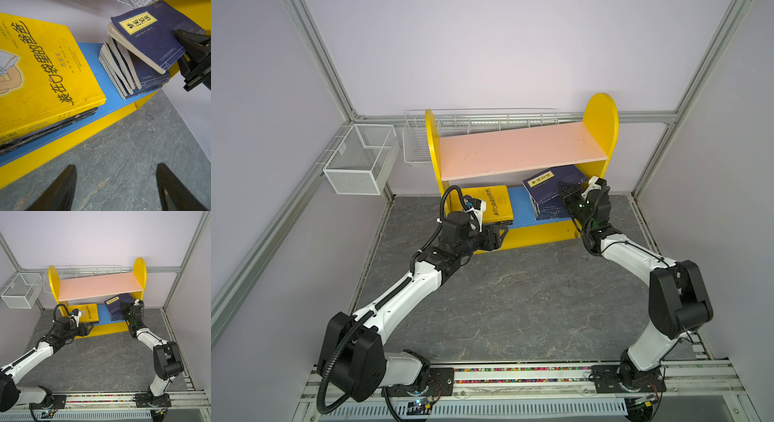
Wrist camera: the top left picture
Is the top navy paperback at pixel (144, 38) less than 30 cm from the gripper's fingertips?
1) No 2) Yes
2) Yes
